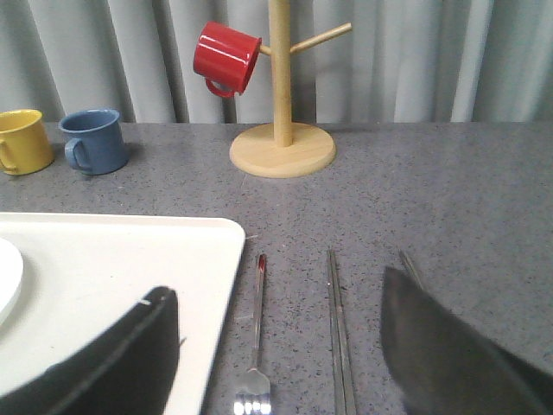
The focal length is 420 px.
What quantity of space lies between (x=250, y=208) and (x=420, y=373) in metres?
0.401

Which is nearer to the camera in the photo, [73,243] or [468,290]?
[468,290]

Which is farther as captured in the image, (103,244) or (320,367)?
(103,244)

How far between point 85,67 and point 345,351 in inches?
23.26

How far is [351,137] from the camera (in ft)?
2.056

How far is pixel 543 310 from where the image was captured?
35.0cm

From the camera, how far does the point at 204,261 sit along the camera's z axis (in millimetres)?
415

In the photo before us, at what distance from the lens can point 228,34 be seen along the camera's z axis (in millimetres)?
503

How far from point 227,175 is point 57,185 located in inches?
8.57

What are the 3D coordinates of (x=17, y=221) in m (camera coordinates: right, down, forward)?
(-0.285, 0.027, 0.478)

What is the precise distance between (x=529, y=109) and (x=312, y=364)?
1.798 ft

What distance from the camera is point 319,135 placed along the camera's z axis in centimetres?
61.0

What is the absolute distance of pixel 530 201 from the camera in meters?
0.473

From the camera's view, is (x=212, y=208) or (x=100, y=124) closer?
(x=212, y=208)

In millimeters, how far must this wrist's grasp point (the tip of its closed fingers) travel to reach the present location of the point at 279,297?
265

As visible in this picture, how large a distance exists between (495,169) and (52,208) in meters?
0.538

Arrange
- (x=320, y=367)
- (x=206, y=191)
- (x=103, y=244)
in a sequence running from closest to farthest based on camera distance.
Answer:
(x=320, y=367)
(x=103, y=244)
(x=206, y=191)

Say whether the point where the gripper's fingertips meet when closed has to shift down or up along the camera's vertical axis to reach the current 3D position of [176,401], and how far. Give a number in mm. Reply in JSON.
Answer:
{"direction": "down", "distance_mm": 111}

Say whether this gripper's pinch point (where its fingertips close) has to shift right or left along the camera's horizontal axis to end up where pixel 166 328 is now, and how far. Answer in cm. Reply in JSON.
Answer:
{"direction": "left", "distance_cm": 2.9}

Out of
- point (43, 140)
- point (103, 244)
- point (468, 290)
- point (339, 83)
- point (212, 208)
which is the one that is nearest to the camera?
point (468, 290)

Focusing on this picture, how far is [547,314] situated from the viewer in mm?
347

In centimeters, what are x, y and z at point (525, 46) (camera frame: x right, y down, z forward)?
(35.9, -21.6, 61.2)

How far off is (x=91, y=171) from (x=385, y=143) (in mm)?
402

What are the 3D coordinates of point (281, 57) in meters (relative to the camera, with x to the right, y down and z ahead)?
(0.009, -0.170, 0.519)

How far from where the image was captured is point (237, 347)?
335 millimetres

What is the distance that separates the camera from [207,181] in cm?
54.0

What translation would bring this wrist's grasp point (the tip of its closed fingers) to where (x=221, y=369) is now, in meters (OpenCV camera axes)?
(-0.042, 0.097, 0.203)
